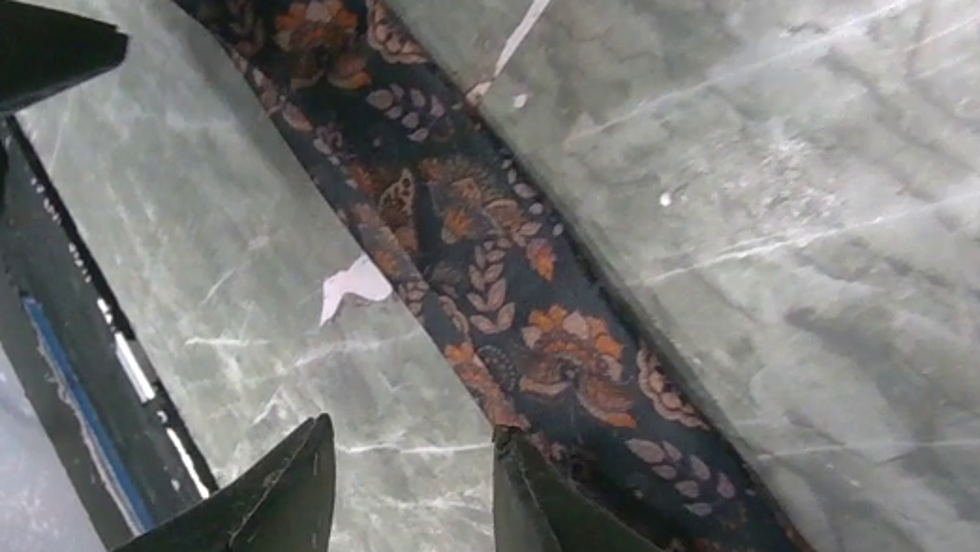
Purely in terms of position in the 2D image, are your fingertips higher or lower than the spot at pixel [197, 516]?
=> higher
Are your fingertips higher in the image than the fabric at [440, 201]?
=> no
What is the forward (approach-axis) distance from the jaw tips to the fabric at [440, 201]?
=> 5.0 cm
